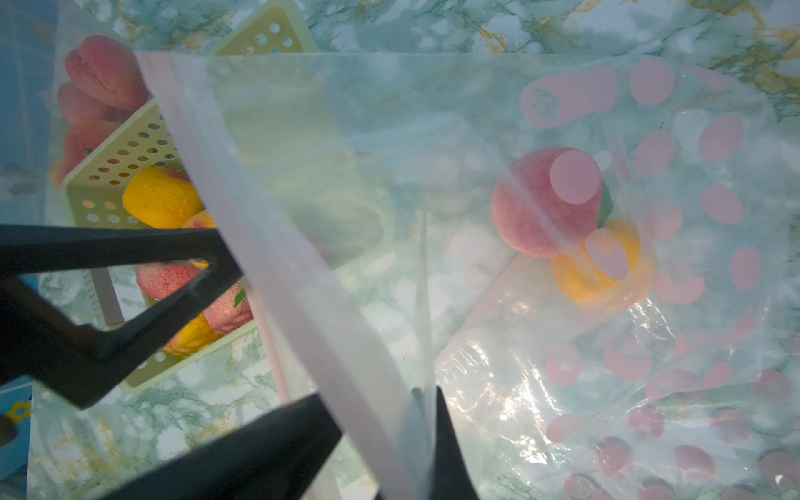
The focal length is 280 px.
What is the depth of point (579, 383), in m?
0.241
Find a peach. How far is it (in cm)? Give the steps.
Position in the image: (101, 66)
Edge pixels: (95, 98), (124, 46)
Size in pixels = √((124 − 95)² + (98 − 46)²) = 60 px
Physical size ≈ 6.1 cm
Depth = focal length × physical size ÷ size in pixels = 280 × 6.1 ÷ 60 = 28.5 cm
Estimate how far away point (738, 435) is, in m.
0.220
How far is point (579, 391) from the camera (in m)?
0.241
